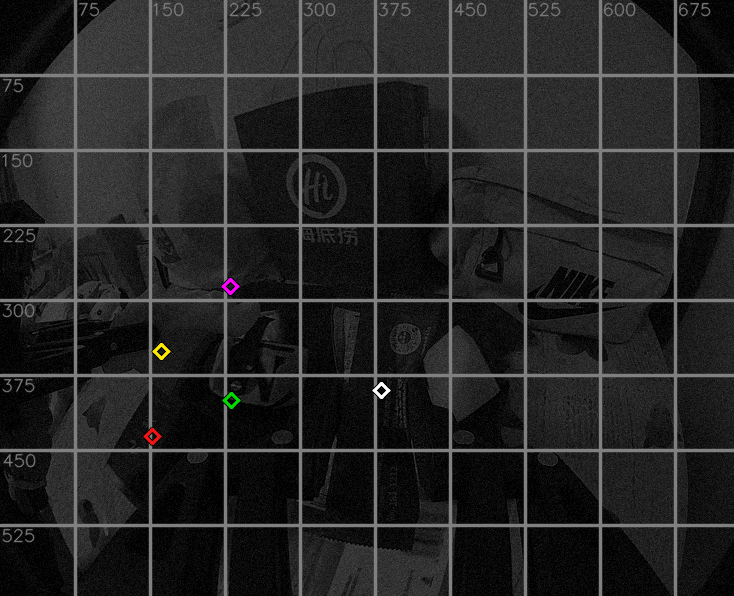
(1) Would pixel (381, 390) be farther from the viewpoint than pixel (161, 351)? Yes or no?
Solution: no
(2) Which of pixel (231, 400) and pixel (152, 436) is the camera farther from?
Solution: pixel (231, 400)
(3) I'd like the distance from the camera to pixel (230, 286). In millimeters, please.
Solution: approx. 424 mm
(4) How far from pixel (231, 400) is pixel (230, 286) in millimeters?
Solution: approx. 234 mm
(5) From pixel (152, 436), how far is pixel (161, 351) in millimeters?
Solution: approx. 89 mm
